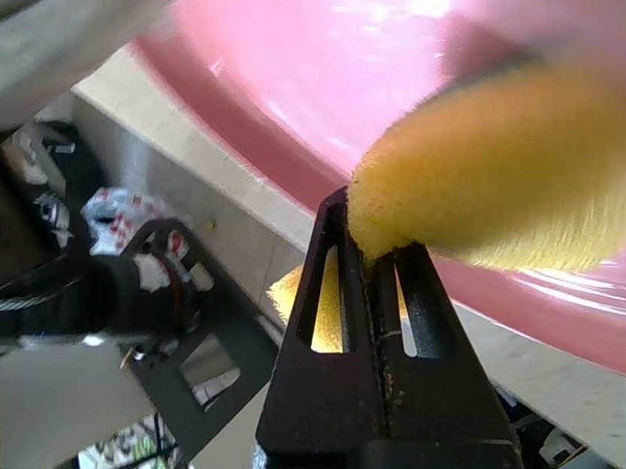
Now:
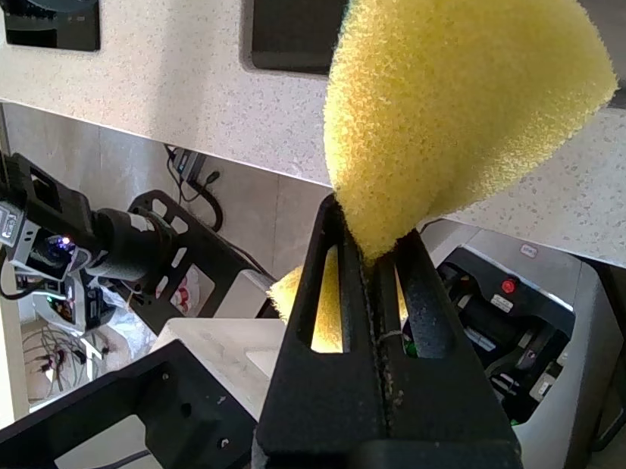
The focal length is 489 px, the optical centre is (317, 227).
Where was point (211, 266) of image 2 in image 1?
[235, 343]
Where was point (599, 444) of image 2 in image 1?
out of view
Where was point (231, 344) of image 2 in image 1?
out of view
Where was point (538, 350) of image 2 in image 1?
hidden
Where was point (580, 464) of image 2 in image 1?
out of view
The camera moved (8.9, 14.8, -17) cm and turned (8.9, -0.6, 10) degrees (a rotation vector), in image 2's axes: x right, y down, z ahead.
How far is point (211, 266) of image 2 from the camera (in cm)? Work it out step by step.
Same point in image 1: (235, 343)
Lens distortion: small
With the camera's turn undone = (235, 343) rotated by (-8.9, 0.6, -10) degrees = (265, 439)
Parallax in y = 439 − 266 = 173 px
Pixels from centre = 439 − 227 = 212 px
Depth = (focal length × move down − pixels from centre × move ahead) ÷ parallax = (489 × 14.8 − 212 × (-17)) ÷ 173 = (7237.2 − (-3604)) ÷ 173 = 10841.2 ÷ 173 = 62.7 cm
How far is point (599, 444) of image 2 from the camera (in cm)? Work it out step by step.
Same point in image 1: out of view, so can't triangulate
Depth by eye ≈ 98.3 cm
